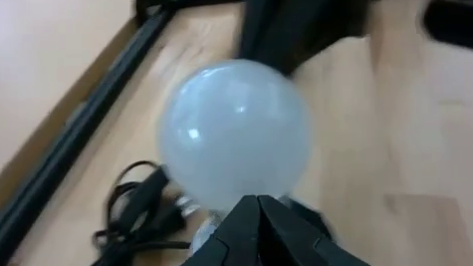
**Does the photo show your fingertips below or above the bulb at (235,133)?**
Below

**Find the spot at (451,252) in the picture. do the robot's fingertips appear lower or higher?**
Higher

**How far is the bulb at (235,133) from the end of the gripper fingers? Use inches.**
Approximately 1.1 in

